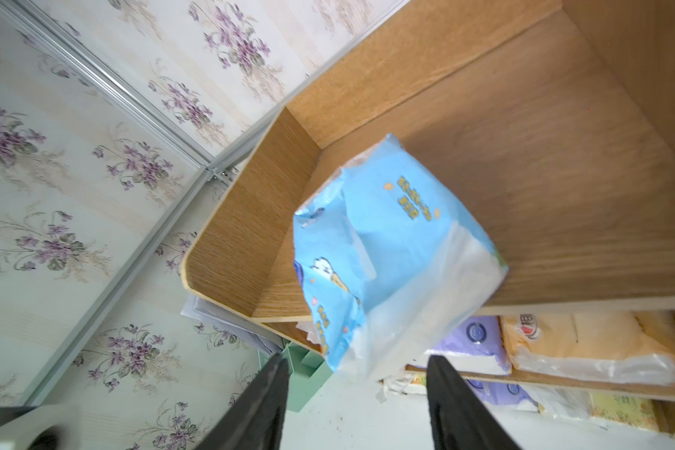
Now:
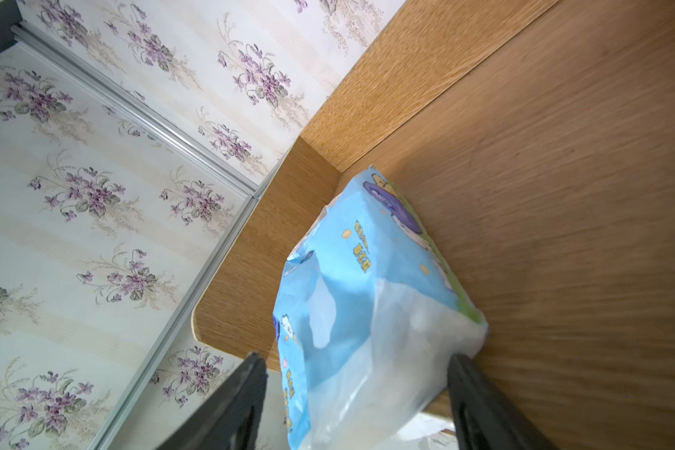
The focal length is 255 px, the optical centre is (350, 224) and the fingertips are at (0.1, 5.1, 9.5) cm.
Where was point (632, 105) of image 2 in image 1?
[569, 110]
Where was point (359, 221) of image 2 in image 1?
[405, 177]
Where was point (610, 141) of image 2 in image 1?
[556, 131]
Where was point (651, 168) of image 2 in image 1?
[579, 148]
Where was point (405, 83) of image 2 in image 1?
[395, 73]
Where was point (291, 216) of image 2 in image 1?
[277, 181]
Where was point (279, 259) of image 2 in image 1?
[266, 220]
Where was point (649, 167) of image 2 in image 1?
[578, 147]
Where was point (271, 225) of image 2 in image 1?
[259, 186]
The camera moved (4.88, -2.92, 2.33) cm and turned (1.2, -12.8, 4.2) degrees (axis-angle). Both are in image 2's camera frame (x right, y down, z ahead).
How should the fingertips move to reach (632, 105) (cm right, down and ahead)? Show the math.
Match in image 1: (569, 110)
Lens distortion: small
Corrected for the turn = (569, 110) rotated by (-1.2, 12.8, -4.2) degrees = (678, 65)
Shift in x = 678 - 632 = 46 px
Pixels from centre = 678 - 350 = 328 px
Depth = (focal length × move right - pixels from centre × move ahead) / shift = (255 × 4.88 - 328 × 2.33) / 46 = (1244.4 - 764.24) / 46 = 480.16 / 46 = 10.4 cm
Right of the camera ≈ 11.5 cm
Down from the camera ≈ -4.5 cm
Offset = (right, down, depth) - fingertips = (11.5, -4.5, 10.4) - (0.1, 5.1, 9.5) = (11.4, -9.6, 0.9) cm
Between the fingers? no
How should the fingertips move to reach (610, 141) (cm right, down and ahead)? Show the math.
Match in image 1: (556, 131)
Lens distortion: small
Corrected for the turn = (556, 131) rotated by (-1.2, 12.8, -4.2) degrees = (660, 94)
Shift in x = 660 - 610 = 50 px
Pixels from centre = 660 - 350 = 310 px
Depth = (focal length × move right - pixels from centre × move ahead) / shift = (255 × 4.88 - 310 × 2.33) / 50 = (1244.4 - 722.3) / 50 = 522.1 / 50 = 10.4 cm
Right of the camera ≈ 10.6 cm
Down from the camera ≈ -3.2 cm
Offset = (right, down, depth) - fingertips = (10.6, -3.2, 10.4) - (0.1, 5.1, 9.5) = (10.5, -8.3, 0.9) cm
Between the fingers? no
